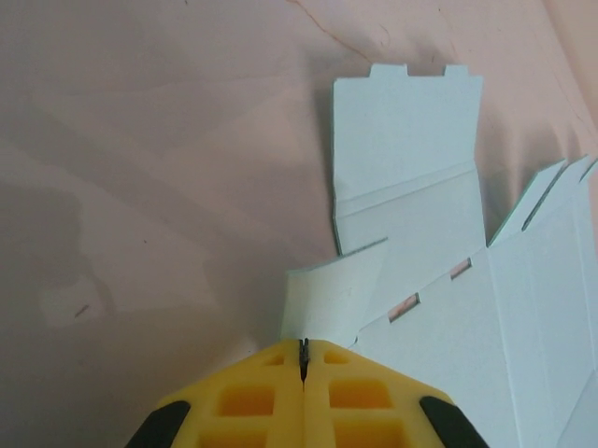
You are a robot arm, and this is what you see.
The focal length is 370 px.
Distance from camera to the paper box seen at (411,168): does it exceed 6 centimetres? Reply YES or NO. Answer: YES.
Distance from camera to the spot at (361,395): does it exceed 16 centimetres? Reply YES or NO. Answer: NO.
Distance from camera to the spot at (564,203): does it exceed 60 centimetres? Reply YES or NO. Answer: NO.
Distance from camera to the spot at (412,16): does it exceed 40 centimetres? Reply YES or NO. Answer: NO.
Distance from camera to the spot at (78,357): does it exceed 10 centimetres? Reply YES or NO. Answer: NO.
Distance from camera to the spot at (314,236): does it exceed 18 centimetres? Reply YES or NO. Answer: NO.
